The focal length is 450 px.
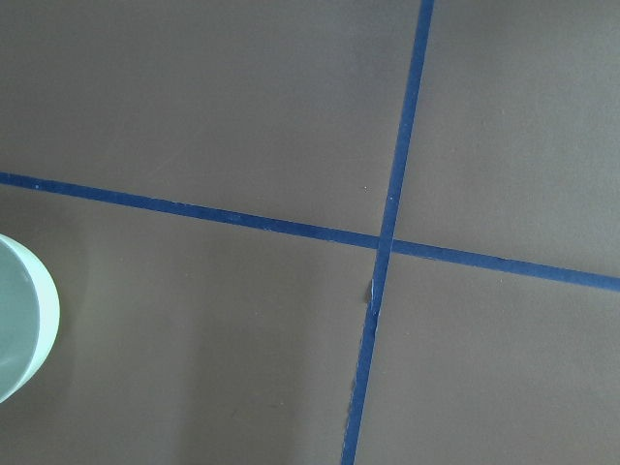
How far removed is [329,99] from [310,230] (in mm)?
105

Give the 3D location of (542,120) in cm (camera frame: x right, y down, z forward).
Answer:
(17.7, -8.5, 34.3)

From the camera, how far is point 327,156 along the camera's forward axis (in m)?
0.35

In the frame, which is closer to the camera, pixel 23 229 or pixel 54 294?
pixel 54 294

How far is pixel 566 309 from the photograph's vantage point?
0.34m

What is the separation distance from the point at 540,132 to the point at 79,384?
0.41 m

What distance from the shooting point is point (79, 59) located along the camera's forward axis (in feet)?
1.22

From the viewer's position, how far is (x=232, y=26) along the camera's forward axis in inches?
14.28

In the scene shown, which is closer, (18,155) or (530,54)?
(530,54)

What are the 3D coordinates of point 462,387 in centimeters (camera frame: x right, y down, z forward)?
(11.5, 11.8, 33.9)

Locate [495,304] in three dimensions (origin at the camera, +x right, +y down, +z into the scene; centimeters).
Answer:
(14.0, 5.6, 34.0)

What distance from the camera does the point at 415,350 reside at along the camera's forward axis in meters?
0.34

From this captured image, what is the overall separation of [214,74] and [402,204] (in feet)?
0.60

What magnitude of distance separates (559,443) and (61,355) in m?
0.39

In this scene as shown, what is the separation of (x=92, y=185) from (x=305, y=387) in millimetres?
236

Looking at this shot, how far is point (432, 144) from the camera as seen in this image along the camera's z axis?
13.70 inches

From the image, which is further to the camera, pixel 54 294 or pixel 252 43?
pixel 252 43

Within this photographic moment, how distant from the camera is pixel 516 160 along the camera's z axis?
0.34m

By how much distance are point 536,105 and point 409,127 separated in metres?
0.10

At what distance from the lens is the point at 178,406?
0.35 meters

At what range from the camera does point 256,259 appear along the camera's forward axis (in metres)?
0.35
